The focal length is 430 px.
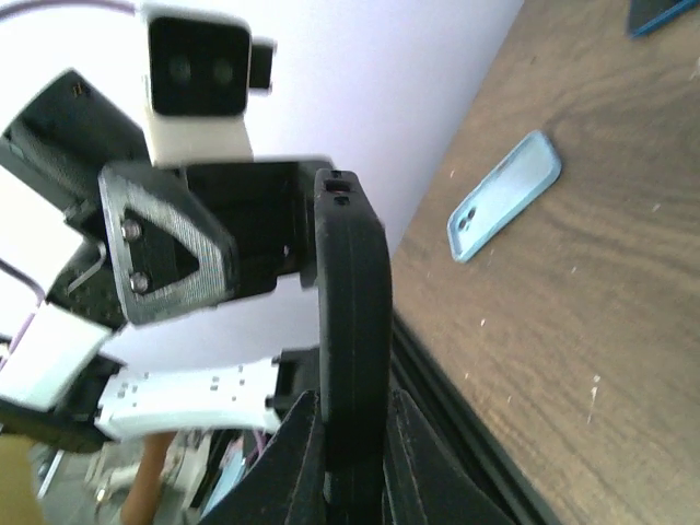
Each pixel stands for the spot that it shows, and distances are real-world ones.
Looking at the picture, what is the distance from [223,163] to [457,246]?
0.366 meters

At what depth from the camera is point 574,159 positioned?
39.3 centimetres

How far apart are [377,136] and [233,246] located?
23.71 inches

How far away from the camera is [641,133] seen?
33.7 cm

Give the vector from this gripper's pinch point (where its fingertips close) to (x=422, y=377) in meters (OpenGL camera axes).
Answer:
(0.083, -0.096, -0.386)

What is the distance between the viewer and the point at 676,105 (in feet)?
1.042

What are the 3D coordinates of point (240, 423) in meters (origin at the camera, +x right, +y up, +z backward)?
(-0.109, -0.164, -0.431)

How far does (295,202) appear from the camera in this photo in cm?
21.1

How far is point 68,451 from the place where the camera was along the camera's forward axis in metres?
0.449

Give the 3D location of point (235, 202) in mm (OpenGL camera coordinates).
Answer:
(-53, 28, -202)

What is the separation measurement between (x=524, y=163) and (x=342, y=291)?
0.443 m

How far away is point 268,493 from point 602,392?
0.298m

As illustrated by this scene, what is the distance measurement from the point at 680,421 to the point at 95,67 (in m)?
0.720

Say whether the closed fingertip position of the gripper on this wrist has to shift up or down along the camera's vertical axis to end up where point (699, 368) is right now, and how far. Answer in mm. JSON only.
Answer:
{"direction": "down", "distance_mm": 26}

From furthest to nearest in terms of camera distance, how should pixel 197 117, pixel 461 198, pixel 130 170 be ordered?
pixel 461 198
pixel 197 117
pixel 130 170

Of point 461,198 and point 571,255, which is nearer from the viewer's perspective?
point 571,255

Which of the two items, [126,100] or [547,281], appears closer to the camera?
[547,281]

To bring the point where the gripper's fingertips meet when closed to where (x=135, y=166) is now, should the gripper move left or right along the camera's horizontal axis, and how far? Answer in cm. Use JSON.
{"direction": "left", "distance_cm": 8.3}

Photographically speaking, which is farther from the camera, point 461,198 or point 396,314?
point 396,314

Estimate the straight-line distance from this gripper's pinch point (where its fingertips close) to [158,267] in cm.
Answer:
11.3

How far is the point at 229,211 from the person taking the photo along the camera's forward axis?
0.662 ft

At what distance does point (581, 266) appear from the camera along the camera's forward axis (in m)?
0.341

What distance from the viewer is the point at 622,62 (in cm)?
38.4

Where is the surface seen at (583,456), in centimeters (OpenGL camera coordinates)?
(15.7, -12.9, -28.1)

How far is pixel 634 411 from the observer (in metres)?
0.263

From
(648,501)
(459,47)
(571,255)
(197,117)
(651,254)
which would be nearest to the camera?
(197,117)

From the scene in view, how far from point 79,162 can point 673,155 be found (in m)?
0.388
